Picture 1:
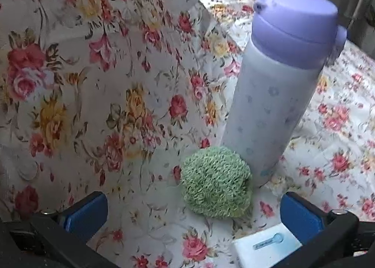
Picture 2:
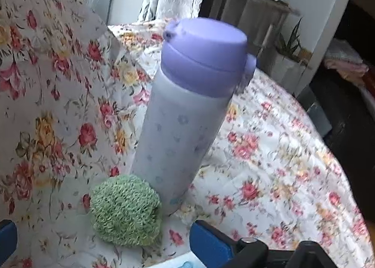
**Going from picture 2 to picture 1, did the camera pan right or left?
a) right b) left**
b

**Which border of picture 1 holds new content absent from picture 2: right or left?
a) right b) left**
b

